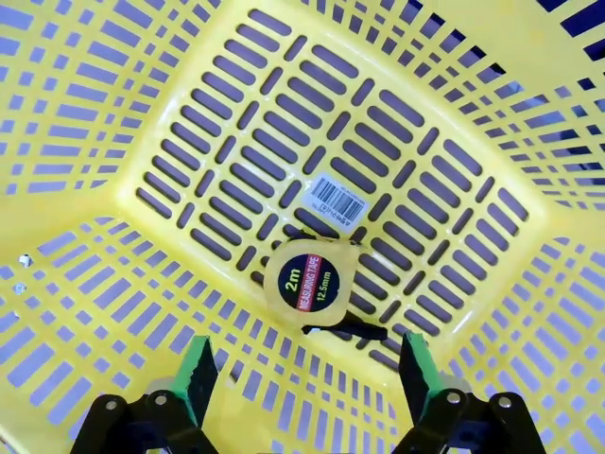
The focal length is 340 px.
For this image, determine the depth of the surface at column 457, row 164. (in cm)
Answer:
The depth is 21.3cm.
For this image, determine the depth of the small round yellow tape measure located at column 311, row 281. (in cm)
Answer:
The depth is 21.6cm.
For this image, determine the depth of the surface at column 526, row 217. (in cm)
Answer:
The depth is 21.8cm.
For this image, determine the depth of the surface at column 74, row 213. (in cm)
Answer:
The depth is 19.1cm.
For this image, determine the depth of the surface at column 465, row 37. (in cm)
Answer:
The depth is 12.7cm.
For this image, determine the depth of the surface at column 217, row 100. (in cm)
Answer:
The depth is 21.6cm.
